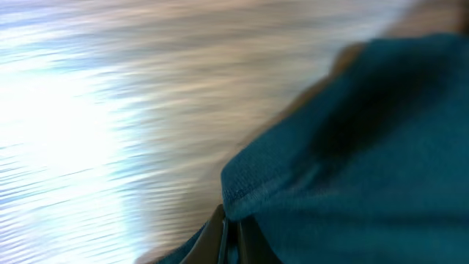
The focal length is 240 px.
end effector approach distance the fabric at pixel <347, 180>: 1.5 centimetres
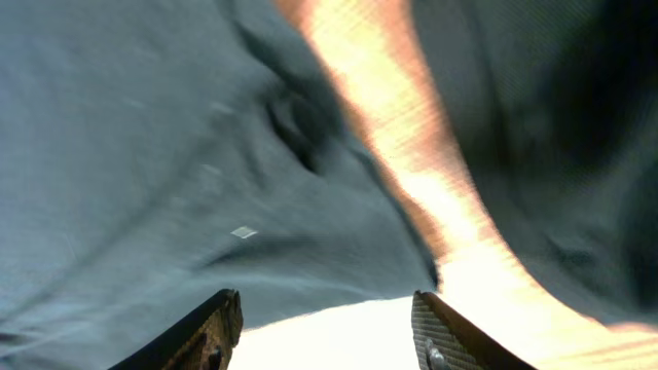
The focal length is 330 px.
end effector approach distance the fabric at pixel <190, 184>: 6.9 centimetres
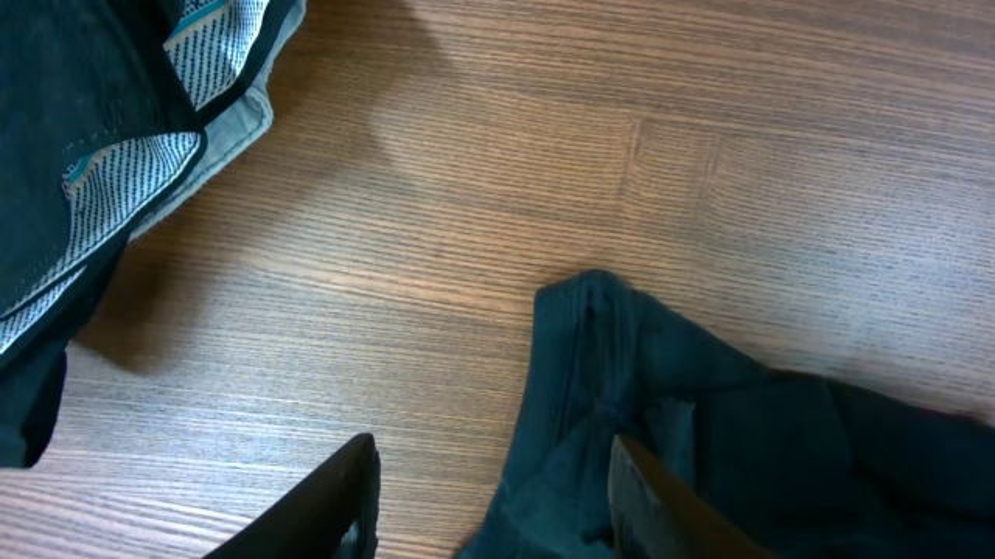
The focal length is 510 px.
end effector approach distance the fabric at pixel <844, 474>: 10.4 centimetres
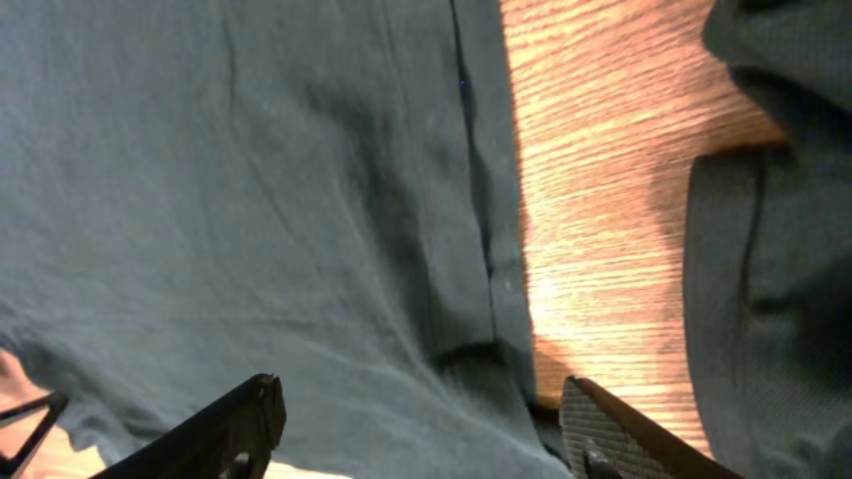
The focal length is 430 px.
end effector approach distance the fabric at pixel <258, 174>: 11.1 centimetres
